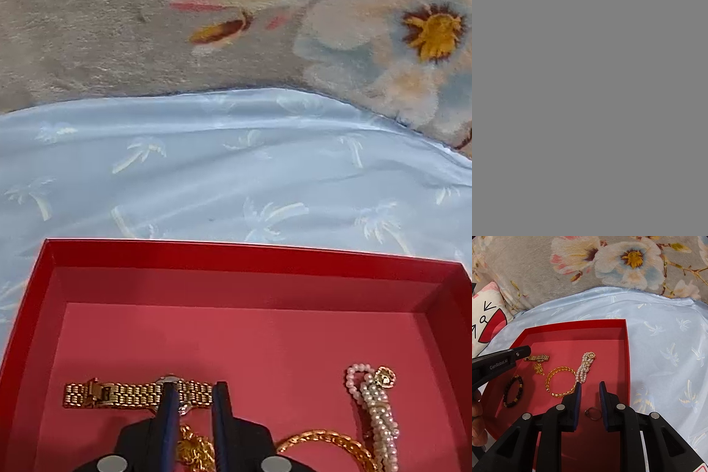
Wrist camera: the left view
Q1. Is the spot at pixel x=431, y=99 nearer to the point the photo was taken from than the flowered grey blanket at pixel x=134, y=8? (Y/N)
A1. N.

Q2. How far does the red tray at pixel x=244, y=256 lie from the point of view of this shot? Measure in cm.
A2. Around 19.1 cm.

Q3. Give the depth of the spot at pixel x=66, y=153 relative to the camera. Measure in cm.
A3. Around 28.8 cm.

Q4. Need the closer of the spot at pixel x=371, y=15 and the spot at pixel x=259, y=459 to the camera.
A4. The spot at pixel x=259, y=459.

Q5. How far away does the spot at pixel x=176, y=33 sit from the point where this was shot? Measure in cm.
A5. Around 30.4 cm.

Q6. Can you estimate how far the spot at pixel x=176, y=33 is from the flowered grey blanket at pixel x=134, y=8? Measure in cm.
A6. Around 4.5 cm.

